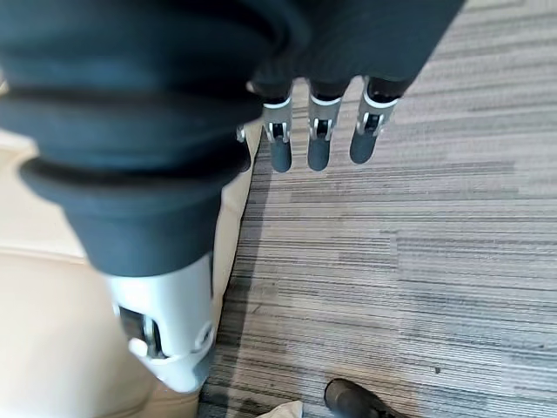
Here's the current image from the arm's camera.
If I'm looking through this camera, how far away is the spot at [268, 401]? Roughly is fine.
57 cm
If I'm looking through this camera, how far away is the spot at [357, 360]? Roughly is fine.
55 cm
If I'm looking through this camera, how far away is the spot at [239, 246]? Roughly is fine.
72 cm
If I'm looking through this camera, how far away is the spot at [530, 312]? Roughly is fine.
50 cm
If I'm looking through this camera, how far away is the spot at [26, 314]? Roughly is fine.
32 cm
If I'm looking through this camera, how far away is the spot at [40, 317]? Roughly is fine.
32 cm
